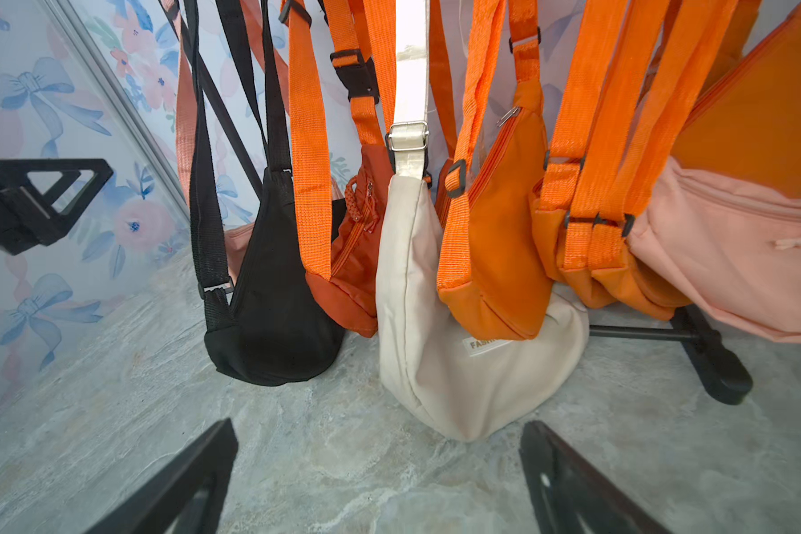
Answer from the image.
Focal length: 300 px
Input: Determine whether the black buckle located at (356, 74) is positioned to the right of the gripper in the frame.
Output: no
Input: How far is the black buckle located at (356, 74) from me, looking through this camera, in cm?
Output: about 35.3 centimetres
Input: vertical offset of the black buckle located at (356, 74) from the tool axis in the gripper frame, in cm?
Output: 12.0 centimetres up
